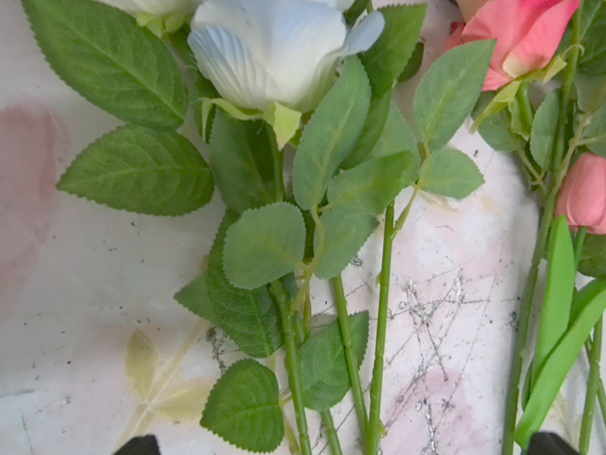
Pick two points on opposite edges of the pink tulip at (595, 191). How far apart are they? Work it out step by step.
Real size ~ 3.8 cm
Opposite edges: (586, 226), (605, 159)
Apparent size = sqrt((605 - 586)**2 + (226 - 159)**2) = 70 px
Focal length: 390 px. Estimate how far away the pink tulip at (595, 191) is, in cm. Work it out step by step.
Distance from the camera = focal length * real size / apparent size = 390 * 3.8 / 70 = 21.2 cm
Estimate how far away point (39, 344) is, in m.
0.157
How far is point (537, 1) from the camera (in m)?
0.207
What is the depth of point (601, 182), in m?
0.220
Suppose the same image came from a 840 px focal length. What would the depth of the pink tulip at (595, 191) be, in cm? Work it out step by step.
Distance from the camera = focal length * real size / apparent size = 840 * 3.8 / 70 = 45.6 cm
